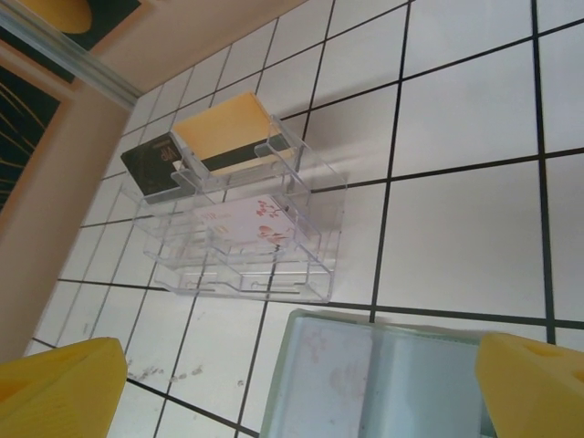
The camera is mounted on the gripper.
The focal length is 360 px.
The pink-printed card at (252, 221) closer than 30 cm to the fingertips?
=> Yes
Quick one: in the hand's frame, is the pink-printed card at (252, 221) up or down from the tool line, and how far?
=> 5.0 cm down
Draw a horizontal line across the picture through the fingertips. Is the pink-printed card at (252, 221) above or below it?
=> Above
